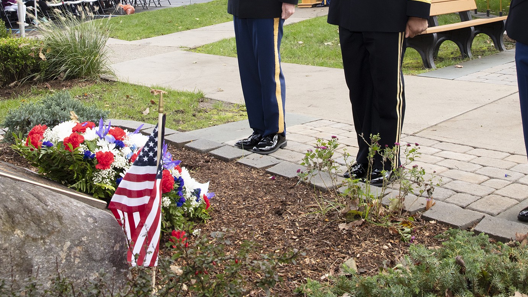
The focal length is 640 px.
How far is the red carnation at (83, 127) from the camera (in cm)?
387.3
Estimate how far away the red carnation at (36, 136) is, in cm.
377.3
